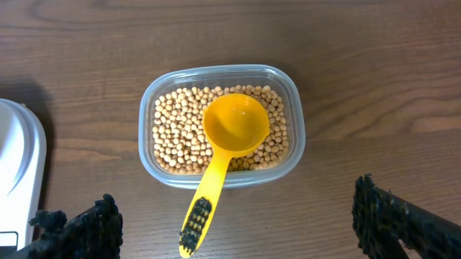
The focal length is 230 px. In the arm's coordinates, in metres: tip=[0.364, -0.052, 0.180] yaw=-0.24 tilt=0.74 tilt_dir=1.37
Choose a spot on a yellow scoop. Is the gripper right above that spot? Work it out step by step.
Yellow scoop: at (235, 119)
Where the gripper would land: (233, 206)
Offset right in the image ~ 0.002 m
Offset up in the image ~ 0.088 m
Image right, in the arm's axes = (cos(yaw), sin(yaw)) = (cos(-0.24), sin(-0.24)) = (0.971, -0.238)
Image up, in the arm's axes = (-sin(yaw), cos(yaw)) = (0.238, 0.971)
Move = offset right * image right + offset up * image up = 0.002 * (0.971, -0.238) + 0.088 * (0.238, 0.971) = (0.023, 0.085) m
Target = tip + move = (0.364, -0.052) + (0.023, 0.085) = (0.387, 0.033) m
Distance to move = sqrt(0.023**2 + 0.085**2) = 0.088 m
Lined up (within 0.02 m)? 0.088 >= 0.02, so no
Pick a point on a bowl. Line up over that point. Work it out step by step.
Bowl: at (227, 75)
Where the gripper would land: (233, 206)
Offset right in the image ~ -0.005 m
Offset up in the image ~ 0.131 m
Image right, in the arm's axes = (cos(yaw), sin(yaw)) = (cos(-0.24), sin(-0.24)) = (0.971, -0.238)
Image up, in the arm's axes = (-sin(yaw), cos(yaw)) = (0.238, 0.971)
Move = offset right * image right + offset up * image up = -0.005 * (0.971, -0.238) + 0.131 * (0.238, 0.971) = (0.026, 0.128) m
Target = tip + move = (0.364, -0.052) + (0.026, 0.128) = (0.390, 0.076) m
Distance to move = sqrt(0.026**2 + 0.128**2) = 0.131 m
Lined up to begin with (within 0.02 m)? 0.131 >= 0.02, so no
